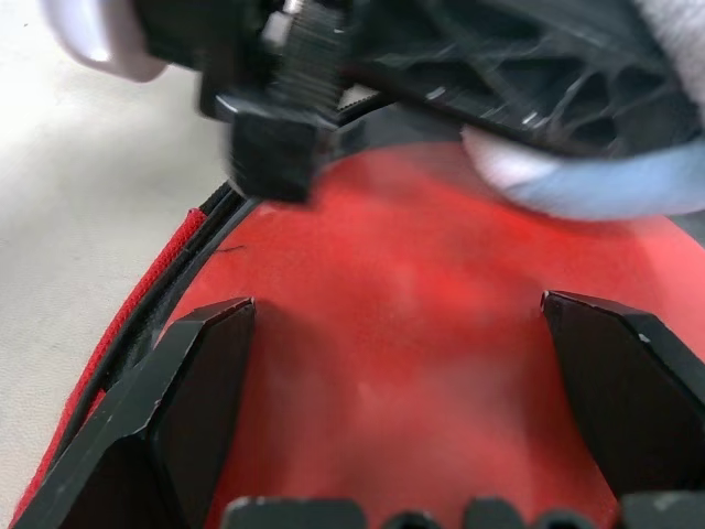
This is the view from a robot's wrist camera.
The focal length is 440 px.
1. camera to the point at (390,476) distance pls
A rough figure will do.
approximately 9 centimetres
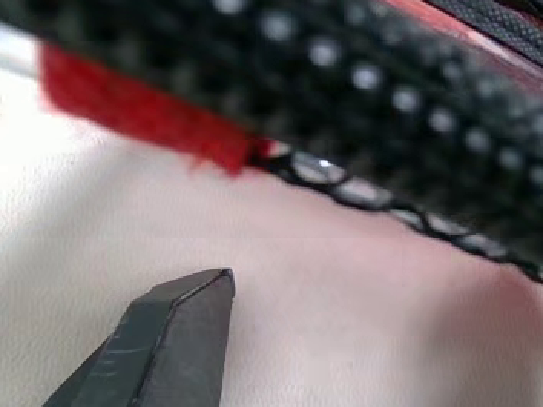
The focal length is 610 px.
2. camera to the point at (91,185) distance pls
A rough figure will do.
approximately 12 centimetres
